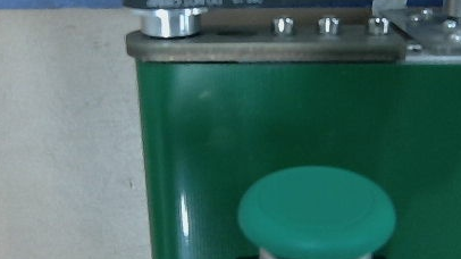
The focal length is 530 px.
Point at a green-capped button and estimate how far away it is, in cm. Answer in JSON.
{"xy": [312, 215], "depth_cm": 14.0}
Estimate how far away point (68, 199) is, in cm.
24.7
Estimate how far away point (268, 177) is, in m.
0.153
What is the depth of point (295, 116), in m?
0.158
